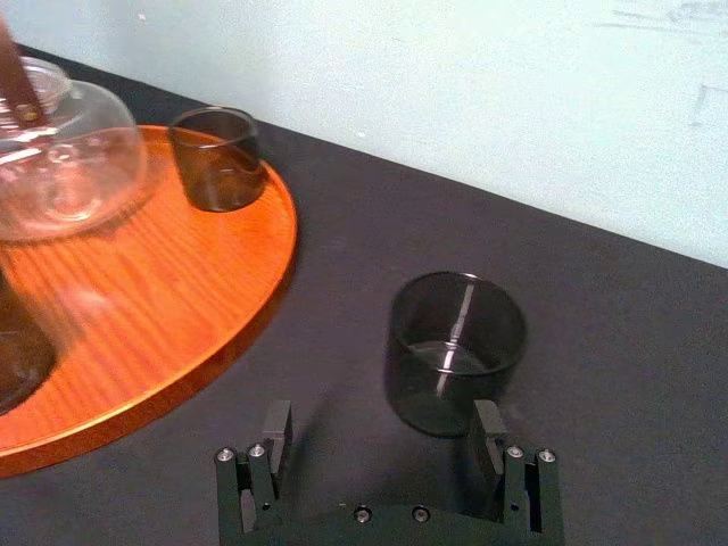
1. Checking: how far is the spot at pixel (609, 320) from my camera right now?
I'd say 29.1 cm.
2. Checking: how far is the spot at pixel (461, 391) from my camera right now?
I'd say 19.6 cm.
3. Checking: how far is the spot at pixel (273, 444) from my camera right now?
I'd say 15.8 cm.
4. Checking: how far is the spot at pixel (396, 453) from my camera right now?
I'd say 22.2 cm.
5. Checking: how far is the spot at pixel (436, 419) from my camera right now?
I'd say 21.6 cm.
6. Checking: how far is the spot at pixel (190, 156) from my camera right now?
I'd say 32.6 cm.
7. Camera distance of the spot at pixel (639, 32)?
Around 28.8 cm.
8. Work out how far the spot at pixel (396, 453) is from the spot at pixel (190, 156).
Roughly 25.0 cm.
